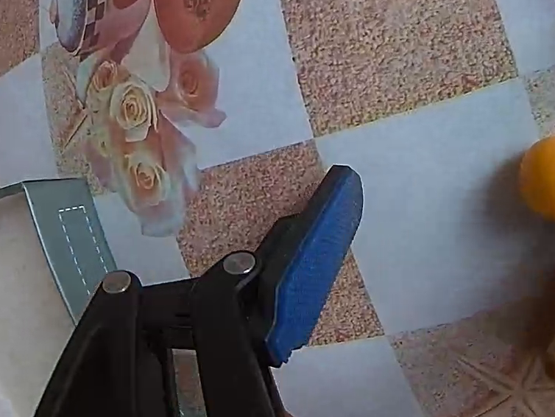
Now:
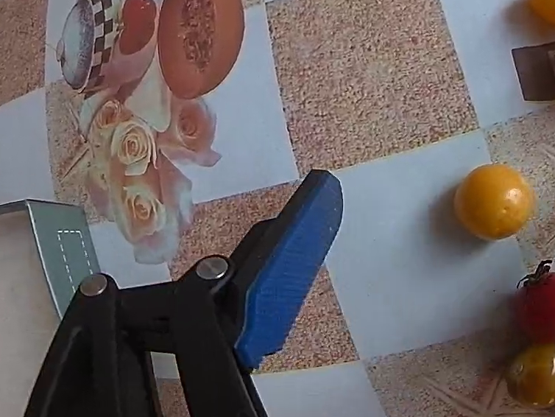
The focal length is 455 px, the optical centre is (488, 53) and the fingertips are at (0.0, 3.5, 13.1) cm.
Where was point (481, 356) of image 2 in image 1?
[515, 329]
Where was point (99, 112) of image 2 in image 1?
[96, 74]
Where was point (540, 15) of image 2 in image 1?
out of view
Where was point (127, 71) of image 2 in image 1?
[122, 27]
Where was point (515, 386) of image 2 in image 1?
[552, 366]
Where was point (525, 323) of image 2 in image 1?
out of view
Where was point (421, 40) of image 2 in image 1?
out of view
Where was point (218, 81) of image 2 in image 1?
[220, 30]
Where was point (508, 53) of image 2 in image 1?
out of view
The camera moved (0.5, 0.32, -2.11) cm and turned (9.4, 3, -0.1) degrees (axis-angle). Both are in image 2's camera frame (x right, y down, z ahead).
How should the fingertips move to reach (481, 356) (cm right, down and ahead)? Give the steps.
Match in image 1: (515, 329)
Lens distortion: too large to triangulate
Estimated depth ≈ 12.8 cm
Right of the camera ≈ -0.3 cm
Down from the camera ≈ 10.1 cm
Offset = (right, down, depth) - fingertips = (-0.3, 10.1, 12.8) - (0.0, 3.5, 13.1) = (-0.3, 6.6, -0.3) cm
If I closed now, would that point be between the fingertips? no
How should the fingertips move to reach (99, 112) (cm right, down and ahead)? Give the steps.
Match in image 1: (96, 74)
Lens distortion: significant, but it mostly cancels in the depth
Without the rotation = (96, 74) rotated by (-9.4, -3, 0.1) degrees = (43, 152)
Disparity in x = 43 - 99 = -56 px
Pixels from centre = 43 - 488 = -445 px
Depth = (focal length · move right - pixels from centre · move ahead) / disparity = (455 · 0.5 - (-445) · (-2.11)) / (-56) = (227.5 - 938.95) / (-56) = -711.45 / (-56) = 12.7 cm
Right of the camera ≈ -15.1 cm
Down from the camera ≈ 2.3 cm
Offset = (right, down, depth) - fingertips = (-15.1, 2.3, 12.7) - (0.0, 3.5, 13.1) = (-15.1, -1.2, -0.4) cm
If I closed now, would that point be between the fingertips? no
